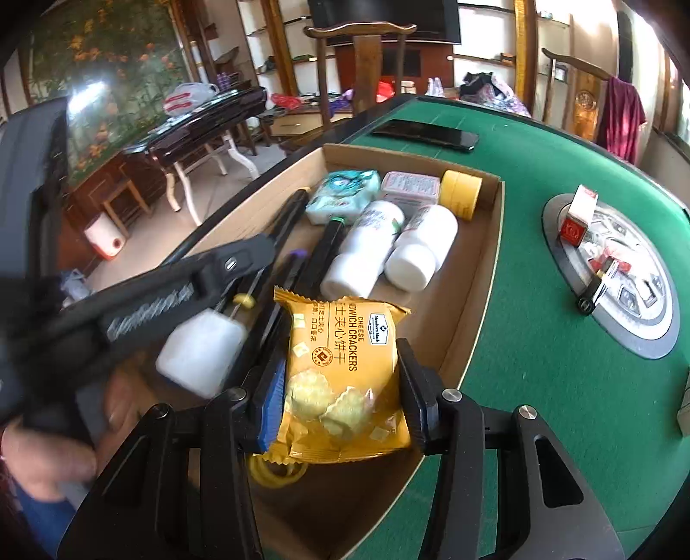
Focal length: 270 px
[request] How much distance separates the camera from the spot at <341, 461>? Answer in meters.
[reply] I'd say 0.088 meters.
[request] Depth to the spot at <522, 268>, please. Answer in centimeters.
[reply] Depth: 18.0 centimeters.
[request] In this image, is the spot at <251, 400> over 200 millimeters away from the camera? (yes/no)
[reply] no
